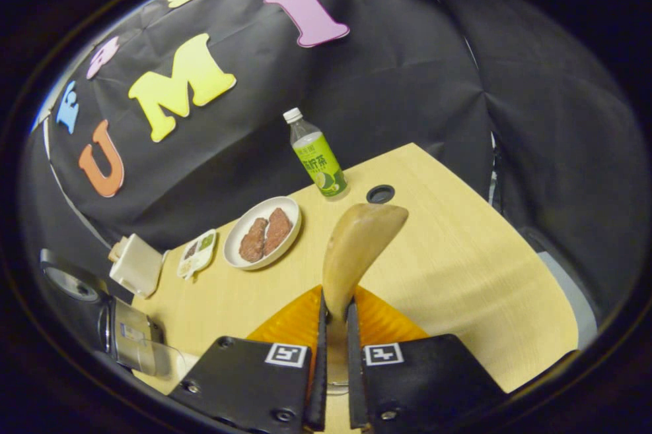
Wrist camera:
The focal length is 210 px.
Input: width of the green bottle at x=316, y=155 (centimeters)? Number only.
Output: 6.4
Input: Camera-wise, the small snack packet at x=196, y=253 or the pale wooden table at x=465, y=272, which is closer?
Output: pale wooden table
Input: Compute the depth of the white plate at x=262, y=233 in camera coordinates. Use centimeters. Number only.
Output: 43.8
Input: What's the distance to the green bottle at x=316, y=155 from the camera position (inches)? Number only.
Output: 14.7
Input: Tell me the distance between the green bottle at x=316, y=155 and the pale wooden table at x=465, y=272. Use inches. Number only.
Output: 12.5
